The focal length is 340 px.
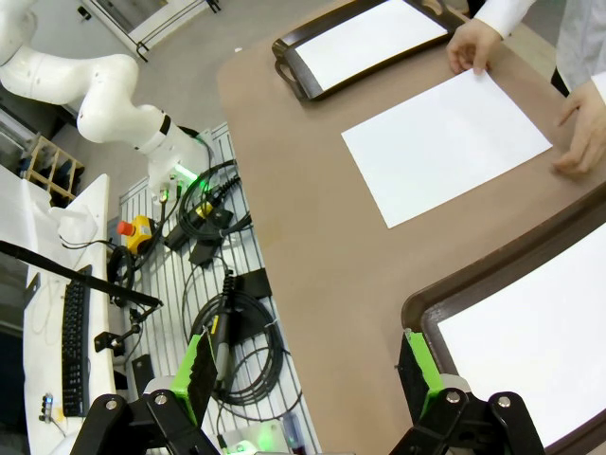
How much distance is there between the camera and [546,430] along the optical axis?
285mm

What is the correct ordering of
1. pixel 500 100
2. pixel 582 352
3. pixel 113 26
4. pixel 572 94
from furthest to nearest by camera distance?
1. pixel 113 26
2. pixel 500 100
3. pixel 572 94
4. pixel 582 352

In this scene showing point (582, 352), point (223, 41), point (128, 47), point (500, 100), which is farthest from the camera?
point (128, 47)

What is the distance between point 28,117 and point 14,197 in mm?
3937

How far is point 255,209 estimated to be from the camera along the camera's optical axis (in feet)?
1.99

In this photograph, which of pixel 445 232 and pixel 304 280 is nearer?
pixel 445 232

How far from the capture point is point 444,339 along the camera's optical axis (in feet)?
1.27

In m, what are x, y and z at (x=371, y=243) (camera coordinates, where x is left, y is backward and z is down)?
(-0.096, -0.489, 0.010)

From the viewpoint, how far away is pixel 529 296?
14.19 inches

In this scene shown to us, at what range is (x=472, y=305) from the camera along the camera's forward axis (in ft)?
1.28

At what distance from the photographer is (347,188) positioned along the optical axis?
543 millimetres

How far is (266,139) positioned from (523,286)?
52.9 centimetres

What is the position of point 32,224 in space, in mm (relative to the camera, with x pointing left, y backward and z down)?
(787, -766, -35)

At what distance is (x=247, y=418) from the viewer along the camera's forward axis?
59.8cm

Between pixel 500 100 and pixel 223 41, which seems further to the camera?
pixel 223 41

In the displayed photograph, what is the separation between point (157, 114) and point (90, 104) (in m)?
0.19

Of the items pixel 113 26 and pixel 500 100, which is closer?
pixel 500 100

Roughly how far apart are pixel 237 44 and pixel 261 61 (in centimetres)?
225.6

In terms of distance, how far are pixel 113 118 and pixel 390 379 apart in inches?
28.15

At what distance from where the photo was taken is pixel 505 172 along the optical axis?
43.9cm

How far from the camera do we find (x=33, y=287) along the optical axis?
1.05 m

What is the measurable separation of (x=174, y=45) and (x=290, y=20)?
1.62 meters

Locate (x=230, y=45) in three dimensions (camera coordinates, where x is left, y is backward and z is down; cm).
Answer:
(66.2, -267.6, -169.0)
